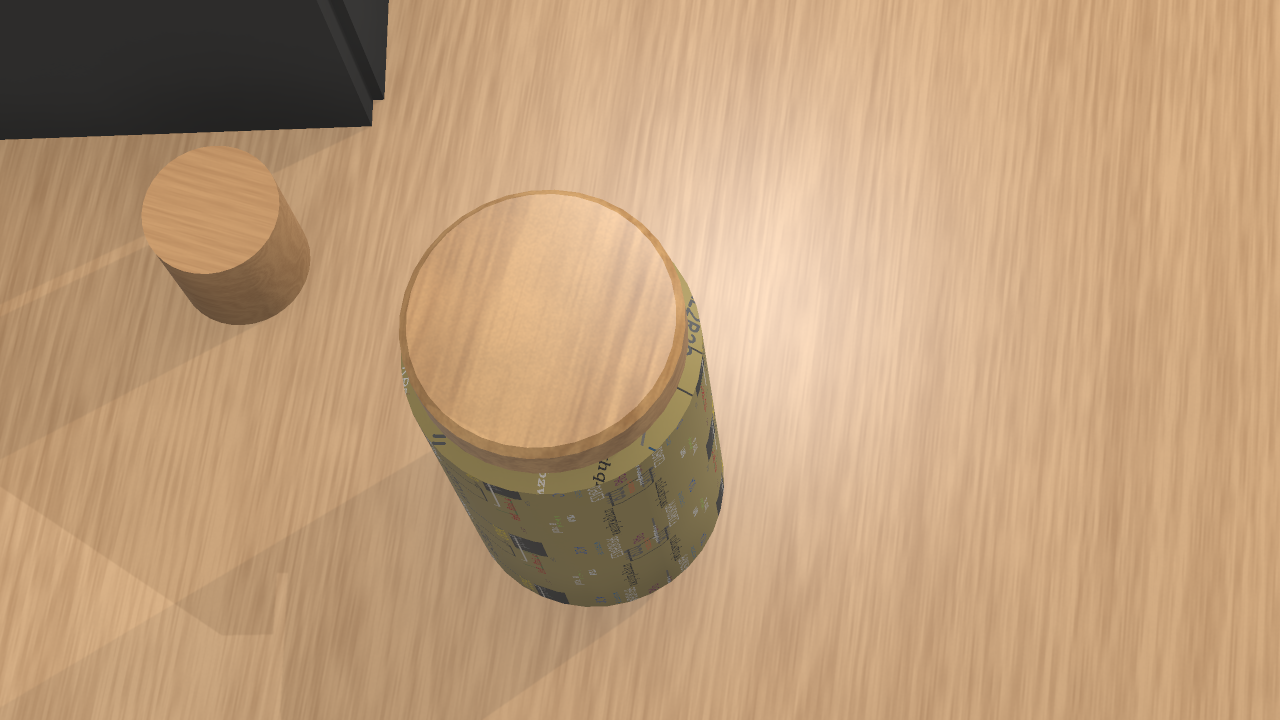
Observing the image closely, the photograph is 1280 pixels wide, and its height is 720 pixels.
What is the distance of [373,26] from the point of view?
67.4 centimetres

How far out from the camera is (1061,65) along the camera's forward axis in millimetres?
674

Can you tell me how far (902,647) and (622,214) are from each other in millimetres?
166

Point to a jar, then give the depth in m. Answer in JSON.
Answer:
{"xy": [566, 394], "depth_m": 0.507}

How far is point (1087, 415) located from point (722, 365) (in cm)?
10.5

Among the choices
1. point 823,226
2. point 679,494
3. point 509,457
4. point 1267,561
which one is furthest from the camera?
point 823,226

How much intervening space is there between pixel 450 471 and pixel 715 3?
8.47 inches

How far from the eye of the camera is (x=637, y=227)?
0.520m

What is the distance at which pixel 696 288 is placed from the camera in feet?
2.160

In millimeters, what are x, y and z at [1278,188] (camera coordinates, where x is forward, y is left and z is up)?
(654, -187, 50)

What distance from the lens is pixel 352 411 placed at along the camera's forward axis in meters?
0.654

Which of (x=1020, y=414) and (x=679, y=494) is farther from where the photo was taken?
(x=1020, y=414)

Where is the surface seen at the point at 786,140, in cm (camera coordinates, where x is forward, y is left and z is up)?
(67.3, -4.4, 6.6)

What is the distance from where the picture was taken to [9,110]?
0.676 metres

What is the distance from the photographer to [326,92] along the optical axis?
66.4 centimetres

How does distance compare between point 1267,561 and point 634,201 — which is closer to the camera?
point 1267,561

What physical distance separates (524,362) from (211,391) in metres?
0.180

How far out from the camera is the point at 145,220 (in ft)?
2.087
